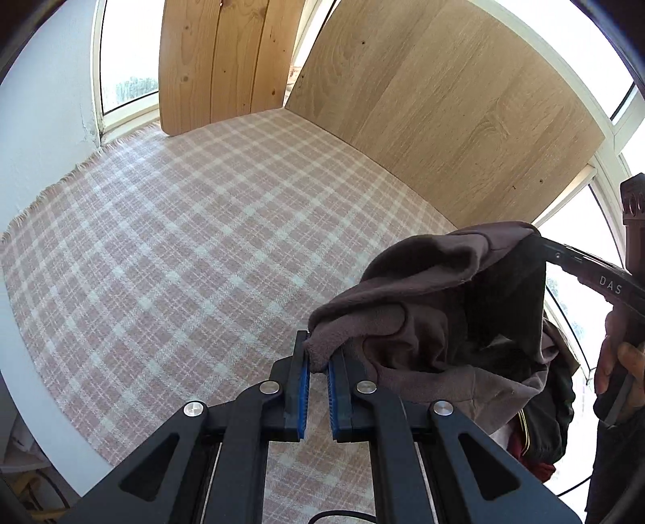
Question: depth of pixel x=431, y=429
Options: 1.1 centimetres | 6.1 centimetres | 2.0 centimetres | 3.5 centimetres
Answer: 6.1 centimetres

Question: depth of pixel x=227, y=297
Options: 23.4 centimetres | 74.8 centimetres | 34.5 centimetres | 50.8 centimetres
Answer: 23.4 centimetres

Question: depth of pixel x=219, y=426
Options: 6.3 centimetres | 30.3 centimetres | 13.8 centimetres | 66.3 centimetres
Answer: 6.3 centimetres

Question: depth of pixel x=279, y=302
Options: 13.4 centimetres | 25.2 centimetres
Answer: 25.2 centimetres

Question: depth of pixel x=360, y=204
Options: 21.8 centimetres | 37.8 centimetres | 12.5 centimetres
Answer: 37.8 centimetres

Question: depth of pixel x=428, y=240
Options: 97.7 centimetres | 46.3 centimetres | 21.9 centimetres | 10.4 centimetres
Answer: 10.4 centimetres

